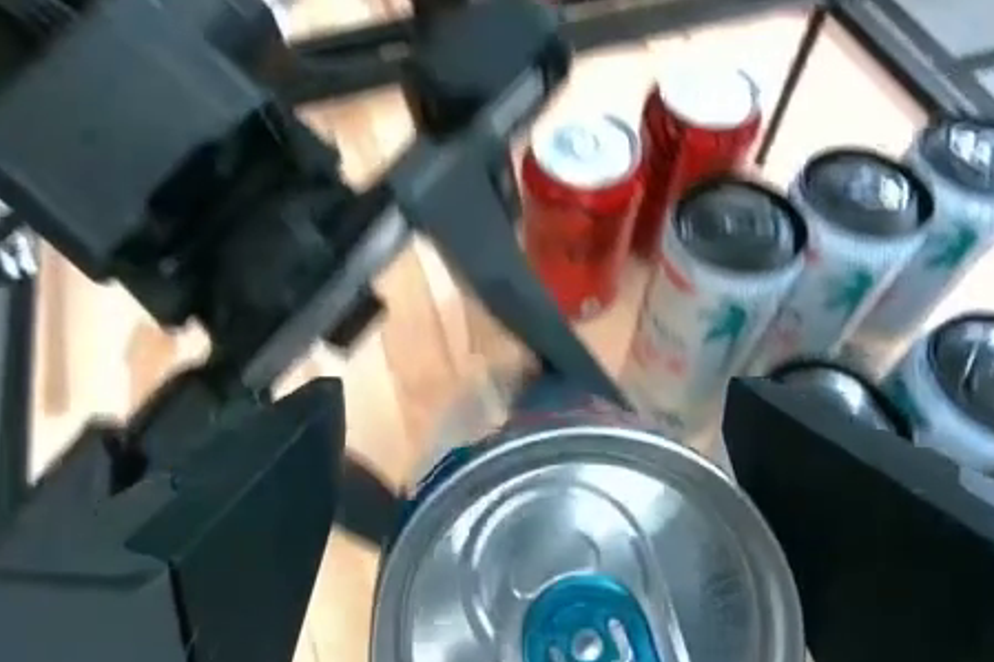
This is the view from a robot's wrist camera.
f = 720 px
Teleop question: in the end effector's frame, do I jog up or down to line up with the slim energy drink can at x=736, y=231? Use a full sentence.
In the gripper's frame, the vertical direction toward the slim energy drink can at x=736, y=231 is down.
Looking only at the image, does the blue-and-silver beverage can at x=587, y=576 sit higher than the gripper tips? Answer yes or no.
No.
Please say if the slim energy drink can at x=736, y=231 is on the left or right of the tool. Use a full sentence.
To bring the tool in line with the slim energy drink can at x=736, y=231, nudge it right.
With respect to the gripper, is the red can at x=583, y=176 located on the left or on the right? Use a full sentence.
Compared with the jaws, the red can at x=583, y=176 is off to the right.
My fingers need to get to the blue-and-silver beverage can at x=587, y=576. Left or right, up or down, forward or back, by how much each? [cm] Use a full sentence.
The TCP reaches the blue-and-silver beverage can at x=587, y=576 after a tool-frame translation of 0.1 centimetres to the right, 0.0 centimetres down and 3.4 centimetres back.
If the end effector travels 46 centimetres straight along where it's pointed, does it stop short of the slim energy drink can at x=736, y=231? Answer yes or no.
no
